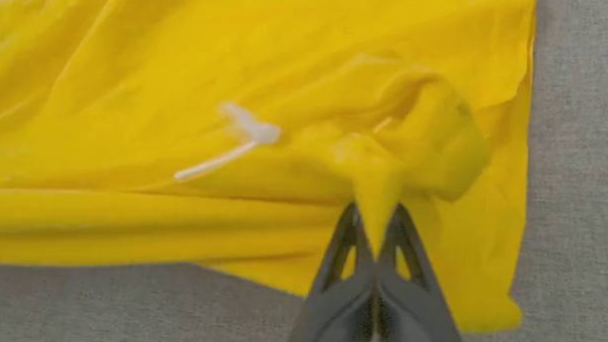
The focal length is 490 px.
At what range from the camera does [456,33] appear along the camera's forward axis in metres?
0.228

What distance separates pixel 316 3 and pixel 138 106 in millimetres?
112

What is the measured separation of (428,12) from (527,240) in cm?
13.1

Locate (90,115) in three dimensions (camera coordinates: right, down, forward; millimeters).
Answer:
(-110, -30, 274)

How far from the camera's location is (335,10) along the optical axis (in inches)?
10.70

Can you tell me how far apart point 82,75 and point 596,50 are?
26.7 centimetres

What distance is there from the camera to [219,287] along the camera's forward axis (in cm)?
20.4

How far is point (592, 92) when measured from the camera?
196 mm

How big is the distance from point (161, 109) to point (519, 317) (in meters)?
0.192

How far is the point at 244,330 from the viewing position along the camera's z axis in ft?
0.632

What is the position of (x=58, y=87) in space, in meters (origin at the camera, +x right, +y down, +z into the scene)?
(-0.133, -0.046, 0.287)

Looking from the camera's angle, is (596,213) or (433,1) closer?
(596,213)

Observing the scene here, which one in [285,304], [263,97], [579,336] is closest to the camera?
[579,336]

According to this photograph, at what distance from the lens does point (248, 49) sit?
0.271 m

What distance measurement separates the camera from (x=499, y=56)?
214mm

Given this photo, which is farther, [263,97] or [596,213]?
[263,97]

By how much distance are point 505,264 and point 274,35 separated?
17.4 centimetres

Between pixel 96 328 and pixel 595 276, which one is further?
pixel 96 328

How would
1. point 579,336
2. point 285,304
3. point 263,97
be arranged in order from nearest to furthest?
point 579,336
point 285,304
point 263,97

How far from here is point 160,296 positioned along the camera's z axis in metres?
0.212

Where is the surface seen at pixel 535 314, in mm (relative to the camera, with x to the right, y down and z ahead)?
(78, 49, 159)

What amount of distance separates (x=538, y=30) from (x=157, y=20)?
221 mm

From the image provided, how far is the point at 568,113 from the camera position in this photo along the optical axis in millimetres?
193
